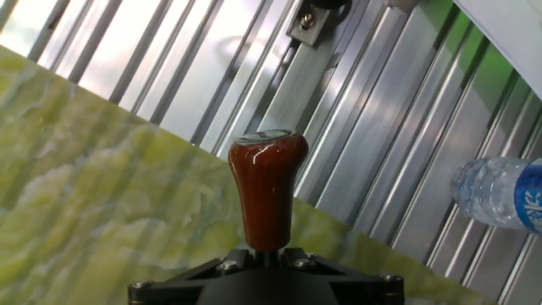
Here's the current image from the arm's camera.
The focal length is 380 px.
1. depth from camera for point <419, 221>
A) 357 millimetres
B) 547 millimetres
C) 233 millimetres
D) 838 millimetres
A
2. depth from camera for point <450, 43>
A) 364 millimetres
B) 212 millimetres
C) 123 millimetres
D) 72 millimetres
A
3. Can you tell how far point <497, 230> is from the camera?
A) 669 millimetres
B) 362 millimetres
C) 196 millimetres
B
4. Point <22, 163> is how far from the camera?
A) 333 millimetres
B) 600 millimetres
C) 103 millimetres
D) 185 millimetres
A
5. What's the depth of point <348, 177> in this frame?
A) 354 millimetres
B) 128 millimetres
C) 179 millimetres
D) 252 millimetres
A
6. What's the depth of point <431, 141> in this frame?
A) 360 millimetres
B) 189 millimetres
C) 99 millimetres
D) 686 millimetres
A
